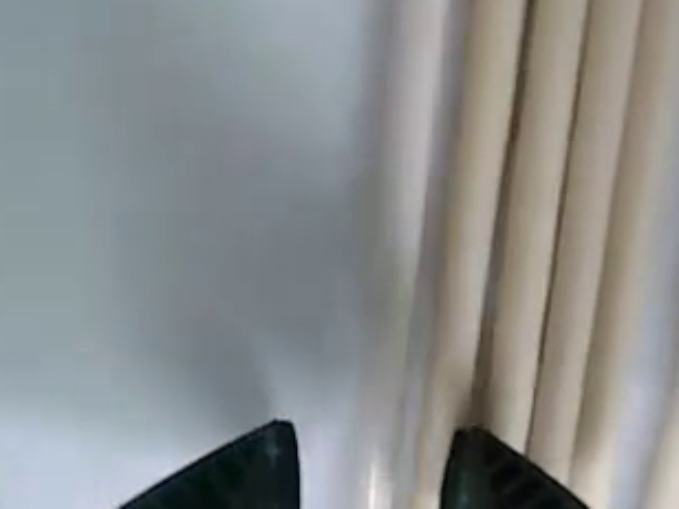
Query: What's the depth of the surface at (620, 384) in this frame, in m?
Result: Approximately 0.145 m
Query: Estimate how far from the lens the surface at (245, 305) is. (Unit: m)
Result: Approximately 0.133 m
Query: How far from the camera would you say the surface at (446, 36) is, in m?
Result: Approximately 0.127 m
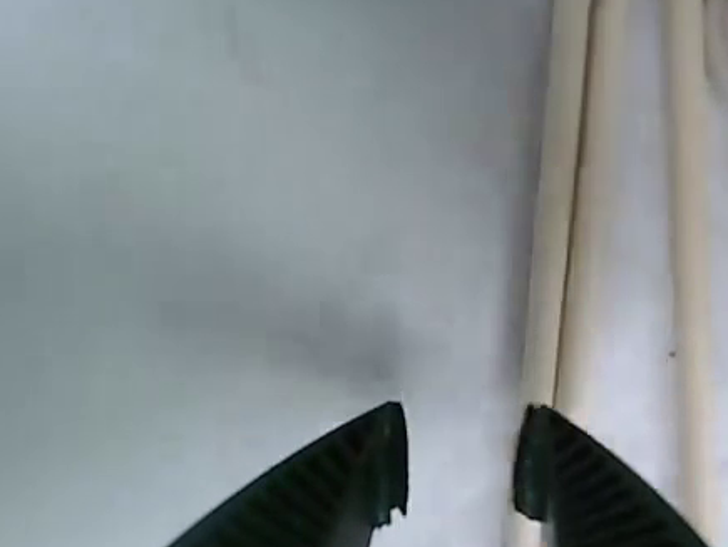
Query: What's the depth of the surface at (230, 514) in this frame, in m?
Result: Approximately 0.101 m
Query: Estimate how far from the lens the surface at (184, 465) is. (Unit: m)
Result: Approximately 0.155 m
Query: How far from the camera would you say the surface at (320, 235) is, in m?
Result: Approximately 0.148 m
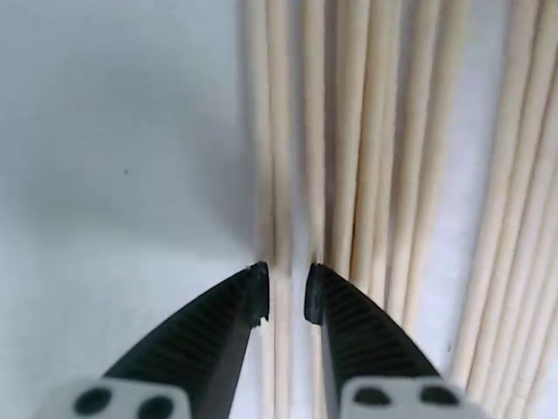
Query: What's the depth of the surface at (543, 201) in this frame, in m?
Result: Approximately 0.138 m
Query: Estimate how far from the lens the surface at (276, 163) is. (Unit: m)
Result: Approximately 0.126 m
Query: How far from the camera would you say the surface at (432, 197) is, in m?
Result: Approximately 0.135 m
